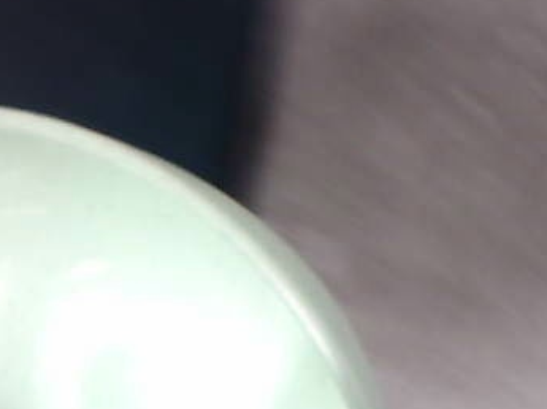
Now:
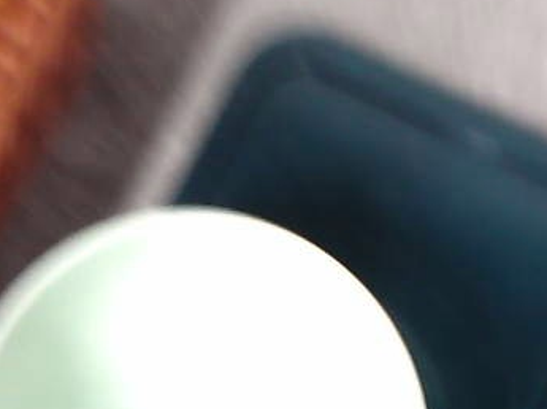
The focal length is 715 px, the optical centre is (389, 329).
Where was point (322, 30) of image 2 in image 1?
out of view
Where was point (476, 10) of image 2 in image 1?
out of view
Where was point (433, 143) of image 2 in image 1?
out of view
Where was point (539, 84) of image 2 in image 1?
out of view
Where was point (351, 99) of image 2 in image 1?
out of view
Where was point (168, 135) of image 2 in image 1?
out of view
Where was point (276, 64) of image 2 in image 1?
out of view
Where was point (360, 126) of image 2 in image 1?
out of view
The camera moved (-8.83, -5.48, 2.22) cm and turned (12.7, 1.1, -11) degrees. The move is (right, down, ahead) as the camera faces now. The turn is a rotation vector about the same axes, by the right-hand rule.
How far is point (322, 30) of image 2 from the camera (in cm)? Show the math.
Same point in image 1: out of view, so can't triangulate
Depth ≈ 27.0 cm
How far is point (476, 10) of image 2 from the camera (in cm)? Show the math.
Same point in image 1: out of view, so can't triangulate
Depth ≈ 26.6 cm
